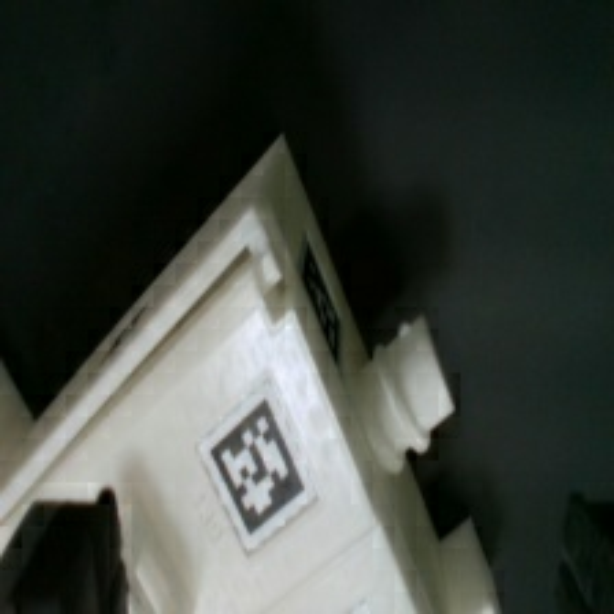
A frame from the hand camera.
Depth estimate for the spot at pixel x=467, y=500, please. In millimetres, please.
187
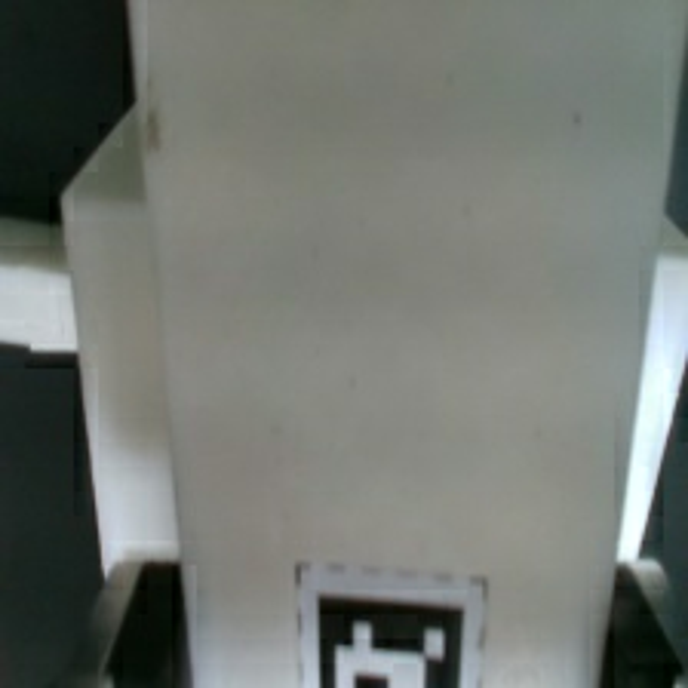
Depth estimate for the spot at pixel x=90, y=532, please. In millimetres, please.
268
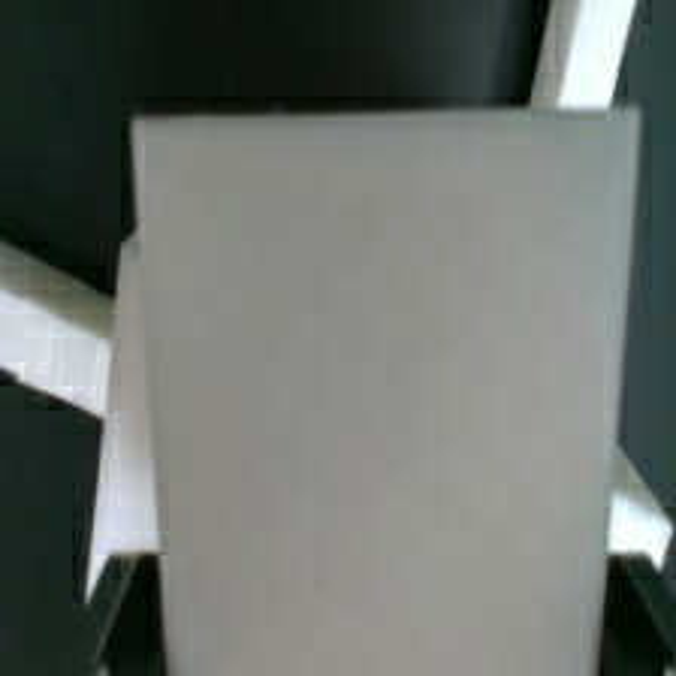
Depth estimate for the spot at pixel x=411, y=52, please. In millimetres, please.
213
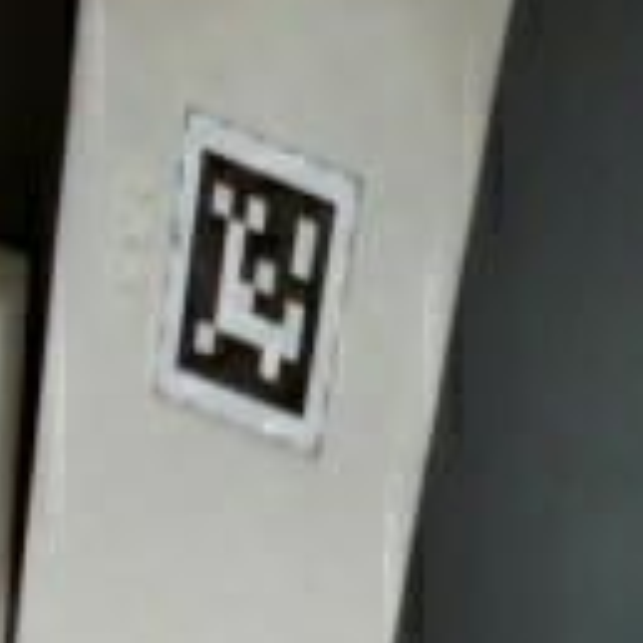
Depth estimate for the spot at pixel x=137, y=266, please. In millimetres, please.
117
